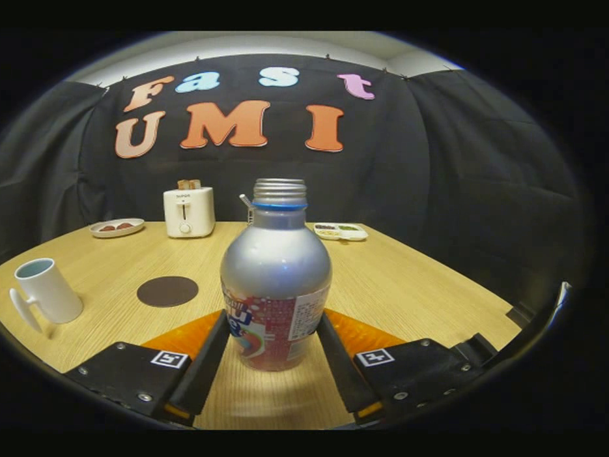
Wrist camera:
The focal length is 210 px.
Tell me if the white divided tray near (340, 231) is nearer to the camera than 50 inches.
Yes.
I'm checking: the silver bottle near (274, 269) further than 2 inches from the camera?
Yes.
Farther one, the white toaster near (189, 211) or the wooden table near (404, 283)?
The white toaster.
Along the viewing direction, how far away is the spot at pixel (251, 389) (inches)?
4.5 inches.
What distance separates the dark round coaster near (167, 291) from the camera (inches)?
9.8 inches.
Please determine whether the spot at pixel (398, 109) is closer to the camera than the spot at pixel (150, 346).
No.
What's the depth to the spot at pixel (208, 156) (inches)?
28.8 inches.
